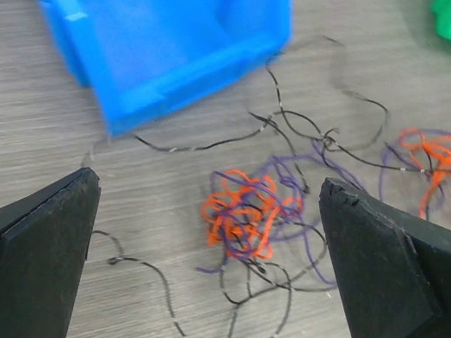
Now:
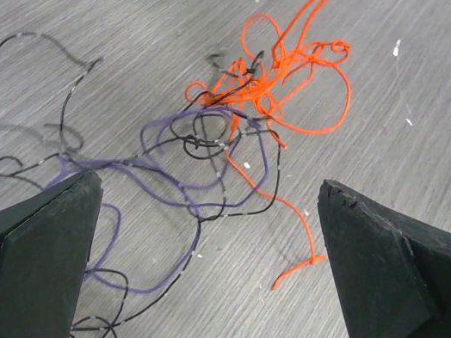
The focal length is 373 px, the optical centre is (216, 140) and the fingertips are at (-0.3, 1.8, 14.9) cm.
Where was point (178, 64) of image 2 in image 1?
[421, 128]
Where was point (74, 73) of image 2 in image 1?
[338, 91]
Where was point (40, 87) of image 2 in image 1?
[312, 88]
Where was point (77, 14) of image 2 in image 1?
[360, 51]
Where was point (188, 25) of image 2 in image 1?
[444, 102]
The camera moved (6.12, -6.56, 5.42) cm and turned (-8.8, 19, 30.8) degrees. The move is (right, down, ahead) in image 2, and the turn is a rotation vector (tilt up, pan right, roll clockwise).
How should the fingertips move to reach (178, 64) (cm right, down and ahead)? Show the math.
Same point in image 1: (421, 128)
Lens distortion: small
Corrected for the turn = (421, 128) rotated by (8.8, -19, -30.8) degrees = (244, 11)
Disparity in x = 244 - 178 = 66 px
Pixels from centre = 244 - 216 = 28 px
Depth = (focal length × move right - pixels from centre × move ahead) / disparity = (373 × 6.12 - 28 × 5.42) / 66 = (2282.76 - 151.76) / 66 = 2131 / 66 = 32.3 cm
Right of the camera = (x - centre x) × depth / focal length = (178 - 216) × 32.3 / 373 = -3.3 cm
Down from the camera = (y - centre y) × depth / focal length = (64 - 140) × 32.3 / 373 = -6.6 cm
From the fingertips = (right, down, depth) - fingertips = (-3.3, -6.6, 32.3) - (-0.3, 1.8, 14.9) = (-3.0, -8.4, 17.4) cm
Between the fingers? no
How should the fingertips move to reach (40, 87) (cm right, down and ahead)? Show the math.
Same point in image 1: (312, 88)
Lens distortion: small
Corrected for the turn = (312, 88) rotated by (8.8, -19, -30.8) degrees = (137, 21)
Disparity in x = 137 - 40 = 97 px
Pixels from centre = 137 - 216 = -79 px
Depth = (focal length × move right - pixels from centre × move ahead) / disparity = (373 × 6.12 - (-79) × 5.42) / 97 = (2282.76 - (-428.18)) / 97 = 2710.94 / 97 = 27.9 cm
Right of the camera = (x - centre x) × depth / focal length = (40 - 216) × 27.9 / 373 = -13.2 cm
Down from the camera = (y - centre y) × depth / focal length = (87 - 140) × 27.9 / 373 = -4.0 cm
From the fingertips = (right, down, depth) - fingertips = (-13.2, -4.0, 27.9) - (-0.3, 1.8, 14.9) = (-12.9, -5.8, 13.0) cm
Between the fingers? no
